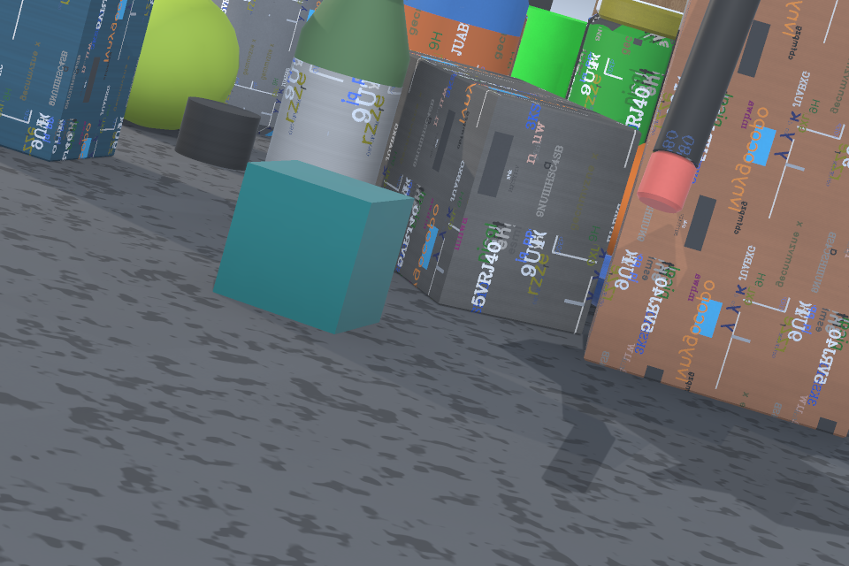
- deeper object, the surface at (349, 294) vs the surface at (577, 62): The surface at (577, 62).
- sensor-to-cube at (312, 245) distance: 26.7 inches.
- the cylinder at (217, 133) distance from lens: 38.6 inches.
